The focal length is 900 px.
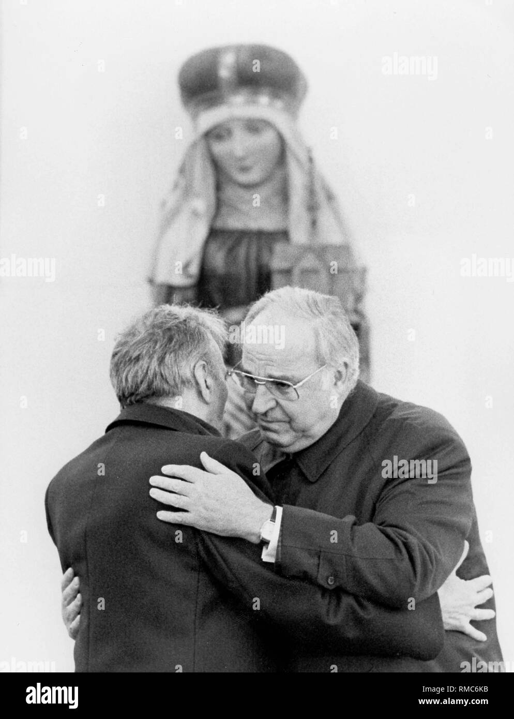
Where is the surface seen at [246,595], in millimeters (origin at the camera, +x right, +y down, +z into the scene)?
(-26, 616, 2344)

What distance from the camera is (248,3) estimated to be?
364 centimetres

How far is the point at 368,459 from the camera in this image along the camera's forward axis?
2.69m

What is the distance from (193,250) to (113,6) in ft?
3.41

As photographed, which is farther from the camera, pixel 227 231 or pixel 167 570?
pixel 227 231

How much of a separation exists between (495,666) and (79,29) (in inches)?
115

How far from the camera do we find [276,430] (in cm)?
270

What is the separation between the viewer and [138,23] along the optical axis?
12.0ft

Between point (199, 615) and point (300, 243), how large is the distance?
1.79 metres

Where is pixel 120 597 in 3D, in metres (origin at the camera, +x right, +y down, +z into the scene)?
(-0.35, 0.62, 2.32)

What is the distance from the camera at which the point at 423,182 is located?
365 cm

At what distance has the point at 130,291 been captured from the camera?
3.70m

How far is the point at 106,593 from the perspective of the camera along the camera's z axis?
7.68ft

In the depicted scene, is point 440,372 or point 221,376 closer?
point 221,376

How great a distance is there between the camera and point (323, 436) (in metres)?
2.73

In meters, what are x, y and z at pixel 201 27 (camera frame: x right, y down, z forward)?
(-0.22, -1.35, 3.65)

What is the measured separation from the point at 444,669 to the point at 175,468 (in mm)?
1197

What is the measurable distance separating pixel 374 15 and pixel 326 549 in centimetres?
230

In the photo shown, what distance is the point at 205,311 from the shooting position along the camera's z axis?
8.96ft
